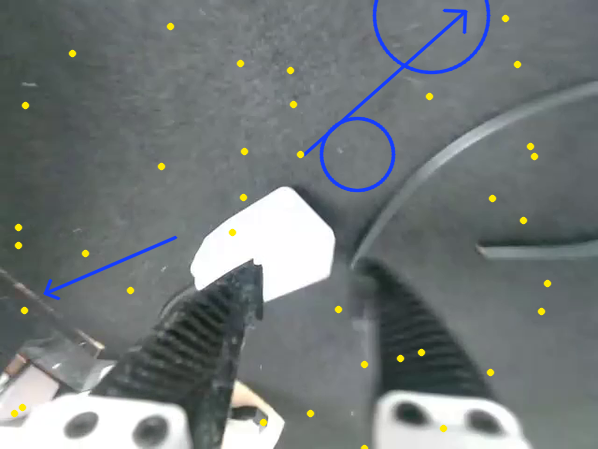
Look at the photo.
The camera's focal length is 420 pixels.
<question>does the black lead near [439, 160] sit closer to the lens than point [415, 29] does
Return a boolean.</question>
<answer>False</answer>
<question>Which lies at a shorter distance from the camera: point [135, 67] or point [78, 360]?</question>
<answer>point [135, 67]</answer>
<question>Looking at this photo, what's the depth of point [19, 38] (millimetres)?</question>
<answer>130</answer>
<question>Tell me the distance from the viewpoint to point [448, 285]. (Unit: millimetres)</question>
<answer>170</answer>
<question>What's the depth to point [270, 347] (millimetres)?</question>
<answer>209</answer>
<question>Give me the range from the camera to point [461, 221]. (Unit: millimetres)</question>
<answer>151</answer>
